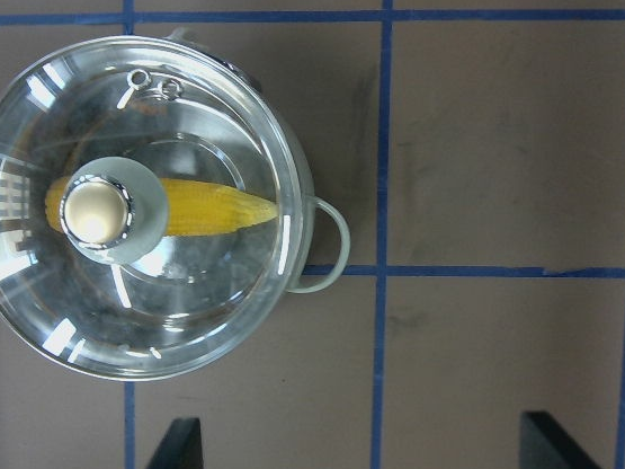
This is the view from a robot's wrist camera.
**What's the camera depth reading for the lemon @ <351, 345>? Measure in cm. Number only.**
not found

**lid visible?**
yes

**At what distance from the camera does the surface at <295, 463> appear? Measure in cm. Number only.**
53.0

